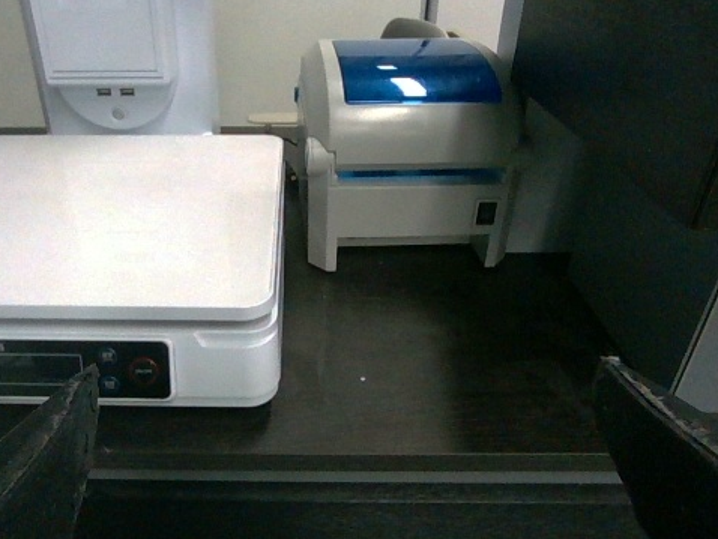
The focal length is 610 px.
Prompt: Quick sanity check: is the blue-lidded label printer closer than 80 centimeters to the end effector tips? Reply YES or NO.
Response: YES

